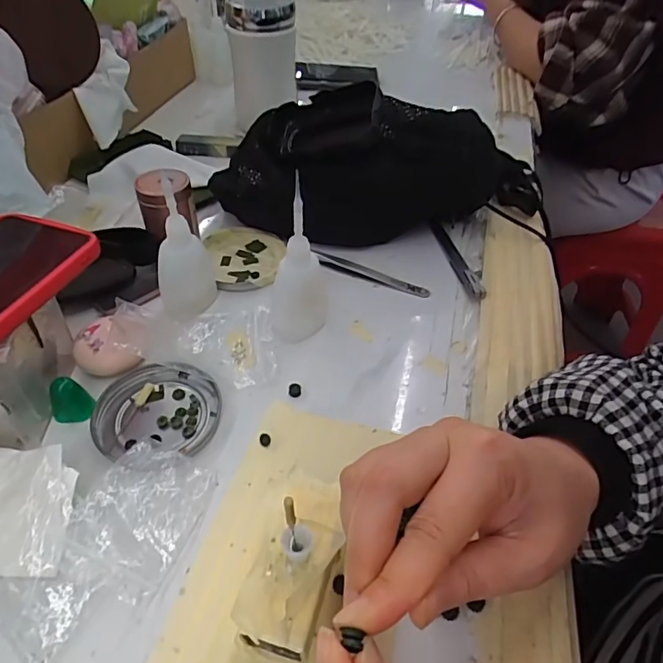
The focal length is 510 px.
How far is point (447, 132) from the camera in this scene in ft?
1.375

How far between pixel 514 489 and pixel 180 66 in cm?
74.0

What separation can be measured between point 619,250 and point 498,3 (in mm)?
554

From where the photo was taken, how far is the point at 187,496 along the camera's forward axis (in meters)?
0.291

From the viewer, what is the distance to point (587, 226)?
3.363 feet

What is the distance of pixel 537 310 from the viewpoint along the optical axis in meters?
0.408

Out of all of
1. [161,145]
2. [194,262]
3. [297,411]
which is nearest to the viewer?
[297,411]

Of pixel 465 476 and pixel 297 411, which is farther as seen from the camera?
pixel 297 411

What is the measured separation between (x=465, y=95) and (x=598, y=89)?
0.200 meters

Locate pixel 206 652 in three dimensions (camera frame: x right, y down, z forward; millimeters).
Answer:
(-59, 153, 241)

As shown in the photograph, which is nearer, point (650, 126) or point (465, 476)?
point (465, 476)

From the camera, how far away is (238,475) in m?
0.306

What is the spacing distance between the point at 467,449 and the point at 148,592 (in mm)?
178

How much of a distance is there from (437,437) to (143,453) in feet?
0.590

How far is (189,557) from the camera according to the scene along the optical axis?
0.271m

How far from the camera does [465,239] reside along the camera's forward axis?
1.590 ft

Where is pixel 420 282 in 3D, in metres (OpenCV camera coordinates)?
(0.076, -0.042, 0.433)

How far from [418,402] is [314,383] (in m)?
0.074

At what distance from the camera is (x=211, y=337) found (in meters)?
0.384

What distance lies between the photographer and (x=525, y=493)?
0.651 feet

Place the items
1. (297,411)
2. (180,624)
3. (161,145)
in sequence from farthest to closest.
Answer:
(161,145) → (297,411) → (180,624)

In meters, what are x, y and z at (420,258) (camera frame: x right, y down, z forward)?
(0.080, -0.066, 0.457)

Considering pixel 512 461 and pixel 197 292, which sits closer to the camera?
pixel 512 461
